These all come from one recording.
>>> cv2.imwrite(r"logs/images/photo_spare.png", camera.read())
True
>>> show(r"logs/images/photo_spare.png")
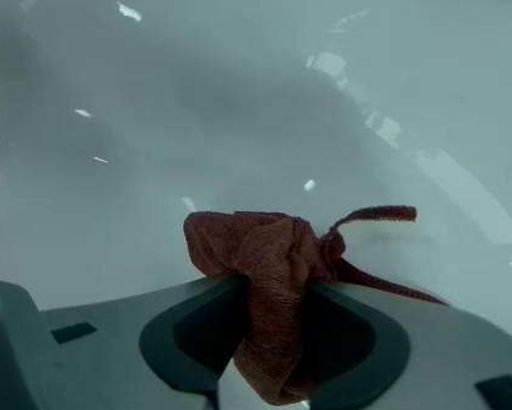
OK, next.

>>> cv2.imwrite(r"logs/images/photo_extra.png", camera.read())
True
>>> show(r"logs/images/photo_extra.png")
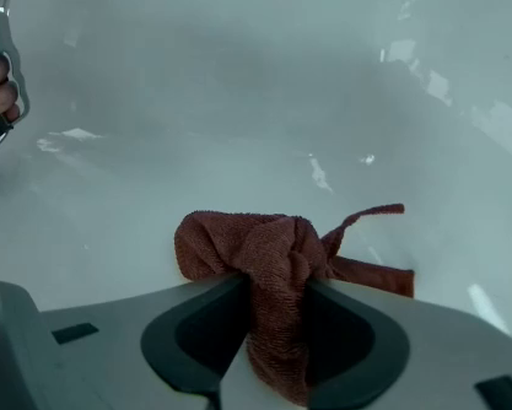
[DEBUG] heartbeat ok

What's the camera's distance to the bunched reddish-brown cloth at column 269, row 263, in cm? 9.5 cm
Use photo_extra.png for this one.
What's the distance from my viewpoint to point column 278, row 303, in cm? 9.1 cm
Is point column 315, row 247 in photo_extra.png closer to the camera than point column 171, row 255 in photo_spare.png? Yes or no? yes
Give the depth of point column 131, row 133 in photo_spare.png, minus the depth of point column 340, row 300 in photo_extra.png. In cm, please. 7.0 cm
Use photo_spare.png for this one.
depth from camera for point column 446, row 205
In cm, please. 10.1 cm
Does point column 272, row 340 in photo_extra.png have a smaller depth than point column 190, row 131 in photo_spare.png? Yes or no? yes
